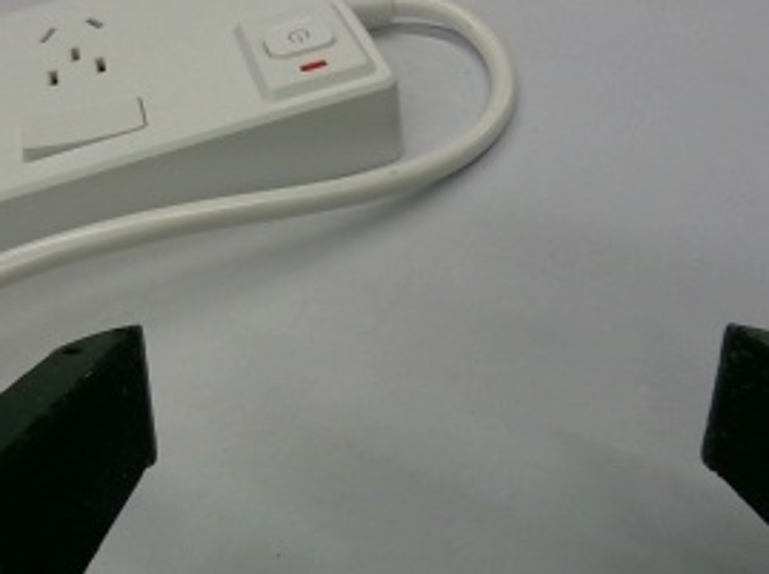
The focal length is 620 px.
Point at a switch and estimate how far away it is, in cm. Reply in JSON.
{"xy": [52, 132], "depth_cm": 14.8}
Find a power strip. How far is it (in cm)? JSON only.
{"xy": [187, 87], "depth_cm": 15.7}
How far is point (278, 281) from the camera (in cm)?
14.9
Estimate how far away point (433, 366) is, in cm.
13.2
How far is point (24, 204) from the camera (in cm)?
14.2
